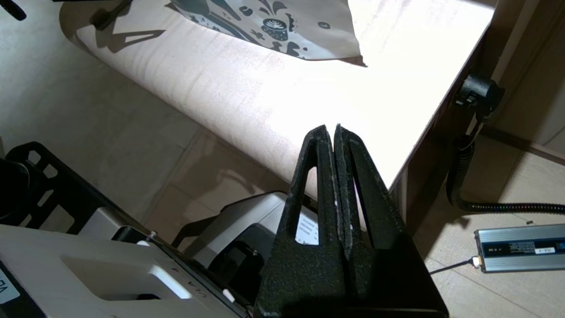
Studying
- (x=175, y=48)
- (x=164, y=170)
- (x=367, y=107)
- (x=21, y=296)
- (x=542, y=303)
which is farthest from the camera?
(x=164, y=170)

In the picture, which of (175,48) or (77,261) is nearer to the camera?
(77,261)

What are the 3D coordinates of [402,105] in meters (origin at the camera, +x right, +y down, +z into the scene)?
(0.097, -0.043, 0.281)

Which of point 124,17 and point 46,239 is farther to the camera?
point 124,17

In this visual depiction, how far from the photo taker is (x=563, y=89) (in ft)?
2.07

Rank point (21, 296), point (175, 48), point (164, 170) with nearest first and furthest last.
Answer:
point (21, 296), point (175, 48), point (164, 170)

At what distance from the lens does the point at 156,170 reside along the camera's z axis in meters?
1.32

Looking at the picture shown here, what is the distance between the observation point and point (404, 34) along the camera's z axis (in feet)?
0.98

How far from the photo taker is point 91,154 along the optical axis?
57.44 inches

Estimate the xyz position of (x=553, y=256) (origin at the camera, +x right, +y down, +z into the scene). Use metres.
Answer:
(0.634, 0.227, 0.799)

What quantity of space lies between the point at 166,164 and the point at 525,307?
1163 mm

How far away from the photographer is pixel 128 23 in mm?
415

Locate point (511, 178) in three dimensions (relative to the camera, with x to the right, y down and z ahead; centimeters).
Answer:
(61.2, 5.2, 91.6)

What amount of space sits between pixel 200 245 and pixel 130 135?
716mm

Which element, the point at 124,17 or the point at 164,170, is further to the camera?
the point at 164,170

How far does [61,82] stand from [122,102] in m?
0.40

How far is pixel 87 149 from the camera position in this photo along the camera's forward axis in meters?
1.47

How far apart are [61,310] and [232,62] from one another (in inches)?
9.46

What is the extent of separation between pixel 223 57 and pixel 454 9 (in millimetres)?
215

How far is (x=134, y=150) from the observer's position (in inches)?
54.49

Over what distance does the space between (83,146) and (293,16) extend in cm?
146.9

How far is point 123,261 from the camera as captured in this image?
381 mm

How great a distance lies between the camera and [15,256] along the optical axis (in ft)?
0.86
